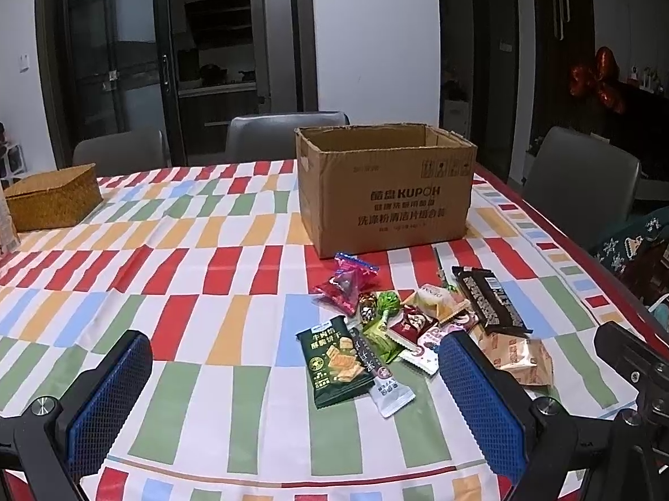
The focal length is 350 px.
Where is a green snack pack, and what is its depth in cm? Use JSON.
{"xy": [338, 377], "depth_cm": 27.9}
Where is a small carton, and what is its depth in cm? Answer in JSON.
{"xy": [2, 234], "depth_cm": 52.4}
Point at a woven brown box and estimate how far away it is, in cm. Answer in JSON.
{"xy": [59, 198], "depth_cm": 59.9}
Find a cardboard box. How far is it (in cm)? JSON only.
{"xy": [395, 185], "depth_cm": 43.1}
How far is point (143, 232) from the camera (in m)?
0.577
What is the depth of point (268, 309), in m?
0.387
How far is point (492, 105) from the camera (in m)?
2.990
